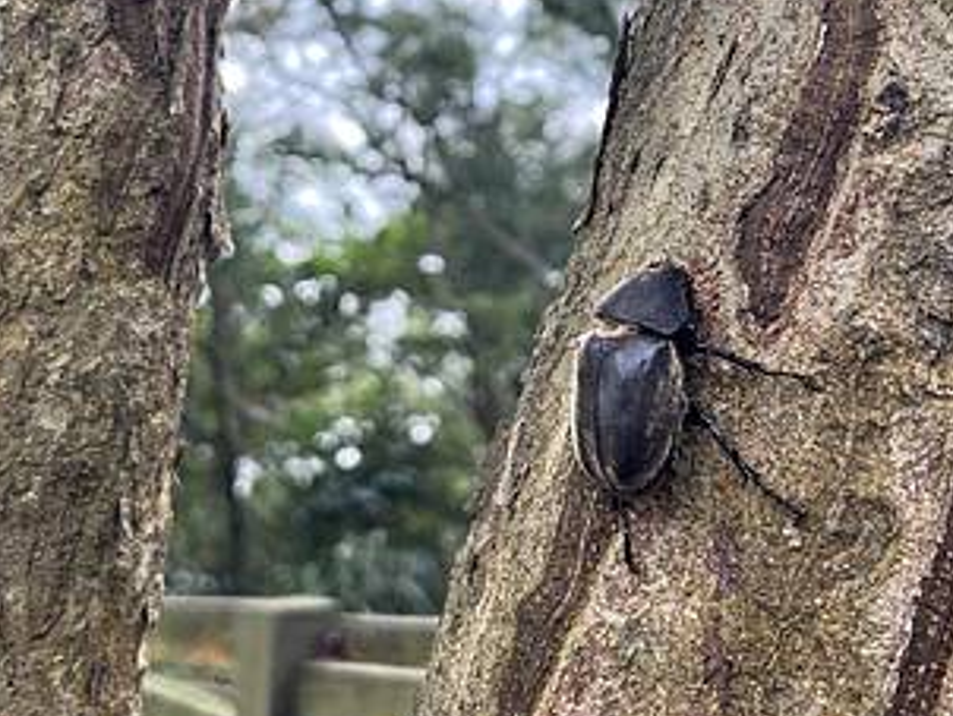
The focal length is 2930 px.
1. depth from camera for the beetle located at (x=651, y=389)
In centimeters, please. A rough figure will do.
About 56 cm
